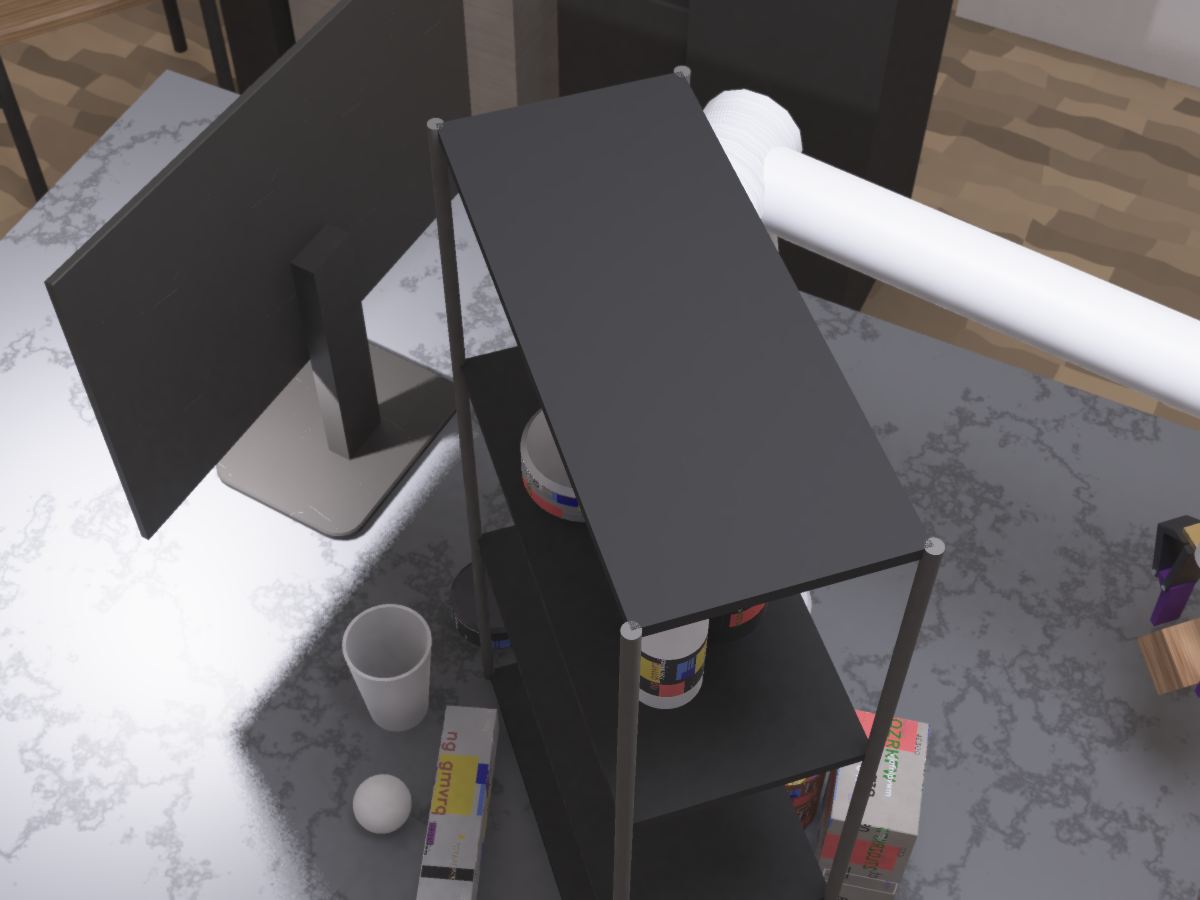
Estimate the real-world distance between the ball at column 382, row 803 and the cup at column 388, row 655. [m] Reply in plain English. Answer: That's roughly 0.14 metres.
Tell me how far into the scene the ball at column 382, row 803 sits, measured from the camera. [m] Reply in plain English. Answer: 1.40 metres, roughly.
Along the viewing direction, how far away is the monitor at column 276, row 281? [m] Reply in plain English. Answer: I'd say 1.45 metres.
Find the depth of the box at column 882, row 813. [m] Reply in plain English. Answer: Around 1.27 metres.
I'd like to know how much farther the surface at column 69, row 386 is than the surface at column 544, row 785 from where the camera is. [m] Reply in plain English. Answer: It's 0.28 metres farther away.
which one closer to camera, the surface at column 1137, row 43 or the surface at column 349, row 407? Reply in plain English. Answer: The surface at column 349, row 407 is nearer.
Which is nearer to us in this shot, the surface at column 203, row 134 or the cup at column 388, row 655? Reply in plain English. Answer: Should be the surface at column 203, row 134.
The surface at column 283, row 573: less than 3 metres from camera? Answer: yes
